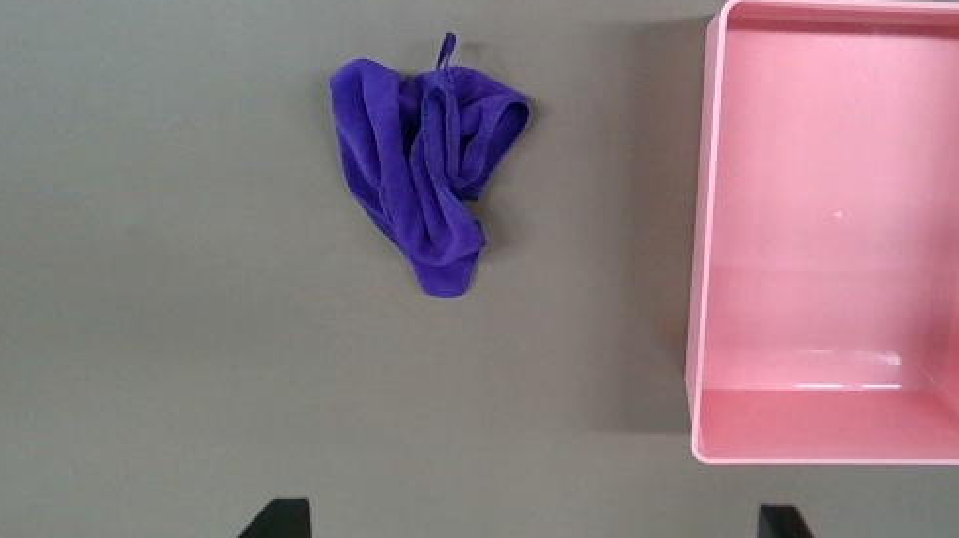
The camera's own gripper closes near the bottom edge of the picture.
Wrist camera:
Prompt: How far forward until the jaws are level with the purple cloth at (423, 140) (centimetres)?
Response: 38.8

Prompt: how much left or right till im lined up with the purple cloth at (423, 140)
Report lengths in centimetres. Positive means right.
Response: -10.5

